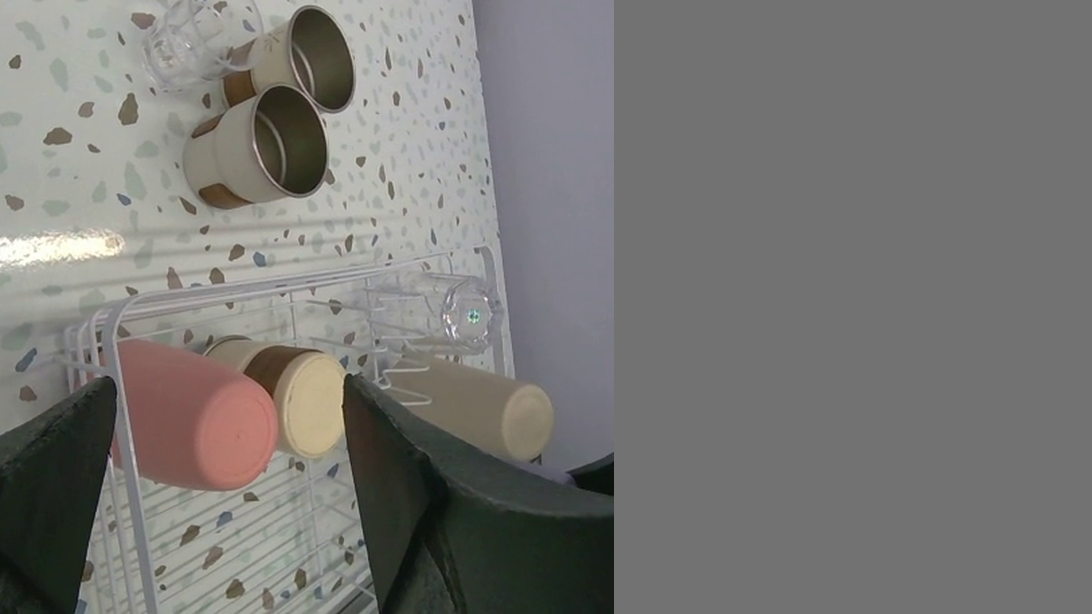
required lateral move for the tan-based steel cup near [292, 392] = Right.
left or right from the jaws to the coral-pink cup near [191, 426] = Left.
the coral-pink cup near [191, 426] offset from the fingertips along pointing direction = 1.3 in.
